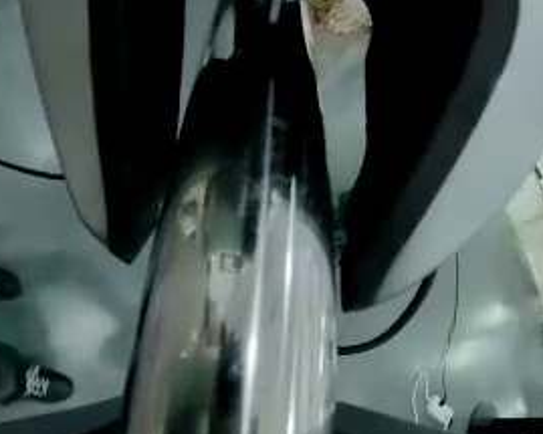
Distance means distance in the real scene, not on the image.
Estimate the distance that separates pixel (208, 1) and pixel (362, 47).
Answer:
5.4 feet
Which object lies further away from the lens, pixel (45, 212) or pixel (451, 392)?
Answer:
pixel (451, 392)
What's the depth of pixel (39, 319) in this frame?
Answer:
2.5 feet
Pixel (332, 1) or pixel (208, 1), farther from camera?
Answer:
pixel (332, 1)
If I'm looking through this camera, how far away is pixel (112, 366)?
Answer:
2.7 feet
